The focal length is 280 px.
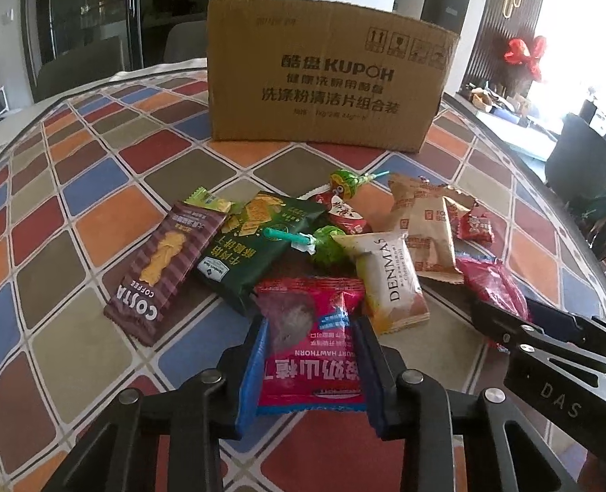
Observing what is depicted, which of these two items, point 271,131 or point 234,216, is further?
point 271,131

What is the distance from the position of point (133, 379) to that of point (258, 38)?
0.256m

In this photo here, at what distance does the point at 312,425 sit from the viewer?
115mm

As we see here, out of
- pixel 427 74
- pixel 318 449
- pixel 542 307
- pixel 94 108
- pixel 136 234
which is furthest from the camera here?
pixel 94 108

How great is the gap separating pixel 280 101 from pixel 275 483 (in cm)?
28.0

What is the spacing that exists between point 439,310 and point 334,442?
0.104m

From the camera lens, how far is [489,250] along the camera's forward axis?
0.667ft

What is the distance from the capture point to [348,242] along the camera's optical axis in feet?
0.489

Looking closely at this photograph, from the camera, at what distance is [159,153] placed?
25.2 cm

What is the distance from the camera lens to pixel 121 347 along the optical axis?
0.127 meters

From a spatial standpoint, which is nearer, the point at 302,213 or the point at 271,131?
the point at 302,213

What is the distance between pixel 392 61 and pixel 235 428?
274 mm

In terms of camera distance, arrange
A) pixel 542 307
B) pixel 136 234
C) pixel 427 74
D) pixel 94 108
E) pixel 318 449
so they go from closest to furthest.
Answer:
pixel 318 449 < pixel 542 307 < pixel 136 234 < pixel 427 74 < pixel 94 108

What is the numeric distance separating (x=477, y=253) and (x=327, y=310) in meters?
0.158

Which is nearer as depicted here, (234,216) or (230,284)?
(230,284)

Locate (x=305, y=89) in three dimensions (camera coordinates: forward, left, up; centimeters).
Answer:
(22.7, -0.1, 14.2)

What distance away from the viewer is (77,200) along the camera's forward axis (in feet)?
0.660

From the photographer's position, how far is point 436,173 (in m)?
0.272

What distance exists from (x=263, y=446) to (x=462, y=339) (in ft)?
0.431

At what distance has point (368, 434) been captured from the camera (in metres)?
0.112

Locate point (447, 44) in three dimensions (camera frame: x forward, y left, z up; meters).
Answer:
(0.184, -0.131, 0.187)

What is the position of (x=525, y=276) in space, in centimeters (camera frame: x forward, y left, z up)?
(18.9, -19.4, -2.5)

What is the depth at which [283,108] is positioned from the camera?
0.792ft
